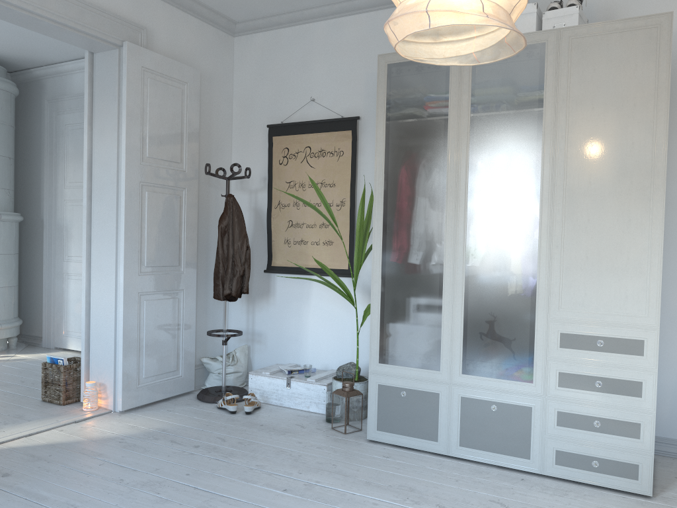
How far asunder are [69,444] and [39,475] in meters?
0.44

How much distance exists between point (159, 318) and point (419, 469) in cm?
204

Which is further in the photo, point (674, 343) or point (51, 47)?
point (51, 47)

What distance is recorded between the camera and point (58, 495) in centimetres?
253

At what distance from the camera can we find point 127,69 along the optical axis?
366 centimetres

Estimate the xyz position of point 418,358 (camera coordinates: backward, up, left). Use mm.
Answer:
(-5855, -939, -802)

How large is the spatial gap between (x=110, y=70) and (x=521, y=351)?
3965 mm

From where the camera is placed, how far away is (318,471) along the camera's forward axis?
2.87m

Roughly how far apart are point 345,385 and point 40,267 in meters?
4.08

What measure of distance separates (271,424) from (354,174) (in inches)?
70.4

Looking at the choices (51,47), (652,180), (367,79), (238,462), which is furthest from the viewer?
(51,47)

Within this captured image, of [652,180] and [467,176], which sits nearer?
[652,180]

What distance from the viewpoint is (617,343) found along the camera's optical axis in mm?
2707

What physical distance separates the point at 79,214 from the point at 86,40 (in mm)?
2473

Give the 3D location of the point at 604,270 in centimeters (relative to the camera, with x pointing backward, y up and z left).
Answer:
(-273, -3, -124)

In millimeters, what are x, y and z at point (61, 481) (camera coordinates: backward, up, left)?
(-2671, -989, 1261)

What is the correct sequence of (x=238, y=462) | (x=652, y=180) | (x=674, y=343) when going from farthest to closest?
(x=674, y=343)
(x=238, y=462)
(x=652, y=180)

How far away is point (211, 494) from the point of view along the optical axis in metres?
2.59

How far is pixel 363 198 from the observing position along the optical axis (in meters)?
3.66

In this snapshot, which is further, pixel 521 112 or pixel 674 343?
pixel 521 112

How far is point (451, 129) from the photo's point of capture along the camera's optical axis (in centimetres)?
307

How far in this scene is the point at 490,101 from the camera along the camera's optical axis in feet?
19.0

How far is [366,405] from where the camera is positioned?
149 inches
